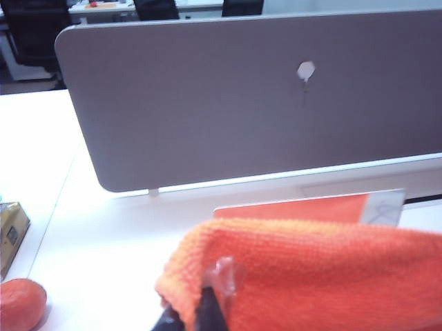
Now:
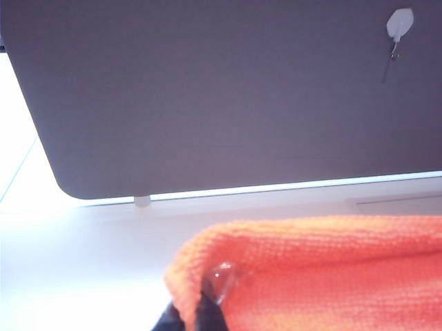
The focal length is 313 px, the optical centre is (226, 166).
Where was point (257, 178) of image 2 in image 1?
[231, 173]
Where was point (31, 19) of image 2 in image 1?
[89, 84]
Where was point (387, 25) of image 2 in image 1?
[298, 72]
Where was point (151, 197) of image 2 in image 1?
[160, 189]
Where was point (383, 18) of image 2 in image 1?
[295, 68]
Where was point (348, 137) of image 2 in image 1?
[288, 142]
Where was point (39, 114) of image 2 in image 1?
[91, 137]
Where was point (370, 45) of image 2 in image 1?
[290, 84]
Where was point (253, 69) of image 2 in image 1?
[219, 103]
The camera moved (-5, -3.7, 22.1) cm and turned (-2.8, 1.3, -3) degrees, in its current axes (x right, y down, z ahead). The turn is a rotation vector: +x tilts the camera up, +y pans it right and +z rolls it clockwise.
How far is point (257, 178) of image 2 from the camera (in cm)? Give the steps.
Match in image 1: (231, 173)
Lens distortion: small
With the camera's turn undone = (231, 173) rotated by (2.8, -1.3, 3) degrees = (224, 158)
Parallax in x = 224 - 257 = -33 px
Pixels from centre = 224 - 226 = -2 px
Depth = (focal length · move right - pixels from centre · move ahead) / parallax = (313 · (-5) - (-2) · 22.1) / (-33) = (-1565 - (-44.2)) / (-33) = -1520.8 / (-33) = 46.1 cm
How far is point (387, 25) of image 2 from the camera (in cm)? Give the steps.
Match in image 1: (298, 72)
Lens distortion: small
With the camera's turn undone = (298, 72) rotated by (2.8, -1.3, 3) degrees = (297, 59)
Parallax in x = 297 - 387 = -90 px
Pixels from centre = 297 - 226 = 71 px
Depth = (focal length · move right - pixels from centre · move ahead) / parallax = (313 · (-5) - 71 · 22.1) / (-90) = (-1565 - 1569.1) / (-90) = -3134.1 / (-90) = 34.8 cm
